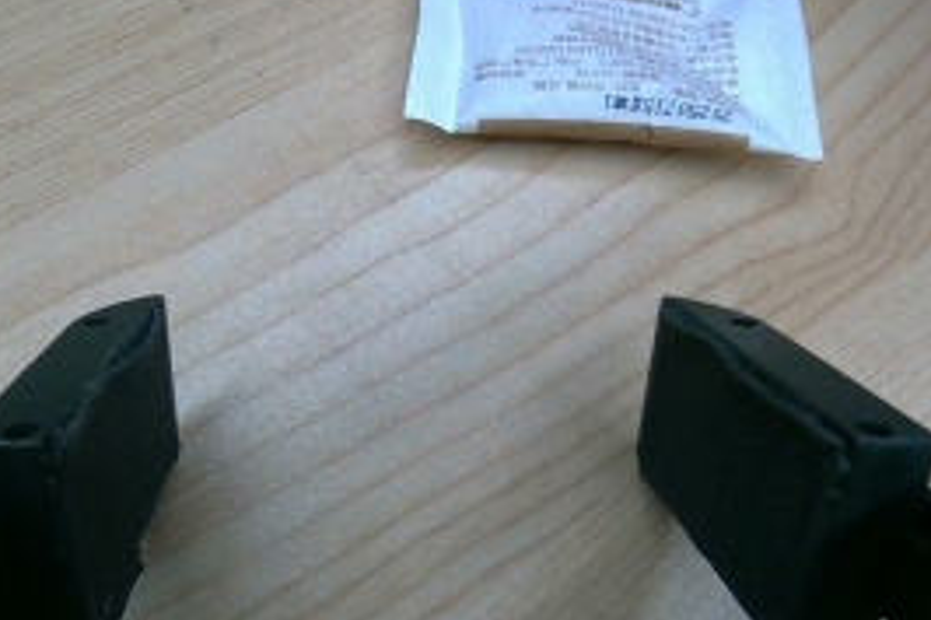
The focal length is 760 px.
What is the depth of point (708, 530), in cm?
7.9
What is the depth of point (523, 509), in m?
0.10
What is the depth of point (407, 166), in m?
0.12
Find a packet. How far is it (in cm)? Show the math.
Pixel: (603, 50)
Edge pixels: (423, 26), (806, 56)
Span in pixels = sqrt((806 - 423)^2 + (56 - 26)^2) = 384 px
Actual span ≈ 6.6 cm
Depth = focal length * actual span / span in pixels = 760 * 6.6 / 384 = 13.1 cm
